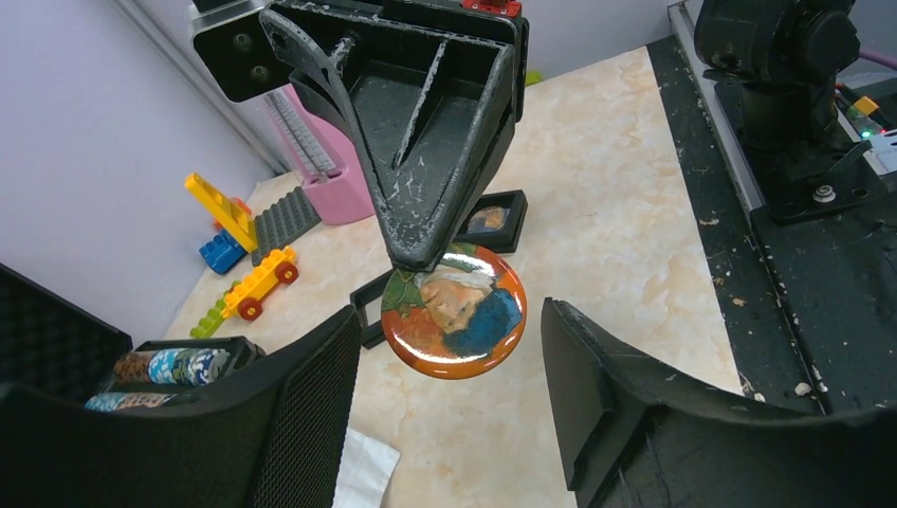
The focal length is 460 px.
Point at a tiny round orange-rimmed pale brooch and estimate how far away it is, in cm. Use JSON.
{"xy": [453, 309], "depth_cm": 13.3}
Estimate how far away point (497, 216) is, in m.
0.483
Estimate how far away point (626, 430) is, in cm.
8.1
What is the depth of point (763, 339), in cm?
31.7
